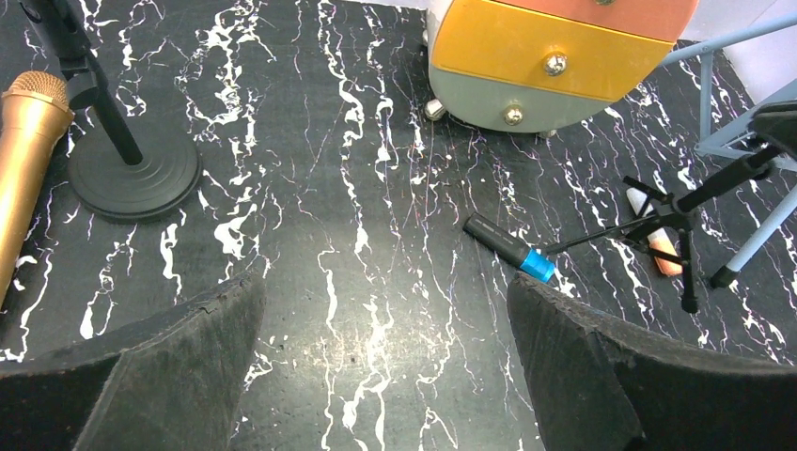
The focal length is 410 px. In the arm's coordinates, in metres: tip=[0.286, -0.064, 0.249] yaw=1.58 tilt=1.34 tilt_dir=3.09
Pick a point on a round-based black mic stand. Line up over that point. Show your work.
Round-based black mic stand: at (133, 159)
Spot straight below the gripper: (320, 363)
Offset right in the picture ≈ -0.181 m
Offset up in the picture ≈ 0.164 m
Picture right, in the arm's axes = (cos(yaw), sin(yaw)) = (cos(1.58), sin(1.58)) = (-0.009, 1.000)
Picture up, in the arm's axes = (-sin(yaw), cos(yaw)) = (-1.000, -0.009)
Move = offset right · picture right + offset up · picture up = -0.181 · (-0.009, 1.000) + 0.164 · (-1.000, -0.009) = (-0.162, -0.182) m
Goal = tip + move = (0.286, -0.064) + (-0.162, -0.182) = (0.124, -0.246) m
Length of the move = √((-0.162)² + (-0.182)²) = 0.244 m
Lined up before moving (within 0.02 m)? 0.244 ≥ 0.02, so no
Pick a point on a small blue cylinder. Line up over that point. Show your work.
Small blue cylinder: at (540, 263)
Spot straight below the gripper: (320, 363)
Offset right in the picture ≈ 0.222 m
Offset up in the picture ≈ 0.106 m
Picture right, in the arm's axes = (cos(yaw), sin(yaw)) = (cos(1.58), sin(1.58)) = (-0.009, 1.000)
Picture up, in the arm's axes = (-sin(yaw), cos(yaw)) = (-1.000, -0.009)
Move = offset right · picture right + offset up · picture up = 0.222 · (-0.009, 1.000) + 0.106 · (-1.000, -0.009) = (-0.108, 0.221) m
Goal = tip + move = (0.286, -0.064) + (-0.108, 0.221) = (0.178, 0.157) m
Length of the move = √((-0.108)² + 0.221²) = 0.246 m
Lined up before moving (within 0.02 m)? 0.246 ≥ 0.02, so no
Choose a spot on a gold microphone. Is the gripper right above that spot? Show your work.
Gold microphone: at (37, 113)
Spot straight below the gripper: (320, 363)
Offset right in the picture ≈ -0.261 m
Offset up in the picture ≈ 0.192 m
Picture right, in the arm's axes = (cos(yaw), sin(yaw)) = (cos(1.58), sin(1.58)) = (-0.009, 1.000)
Picture up, in the arm's axes = (-sin(yaw), cos(yaw)) = (-1.000, -0.009)
Move = offset right · picture right + offset up · picture up = -0.261 · (-0.009, 1.000) + 0.192 · (-1.000, -0.009) = (-0.190, -0.263) m
Goal = tip + move = (0.286, -0.064) + (-0.190, -0.263) = (0.096, -0.327) m
Length of the move = √((-0.190)² + (-0.263)²) = 0.324 m
Lined up (within 0.02 m)? 0.324 ≥ 0.02, so no
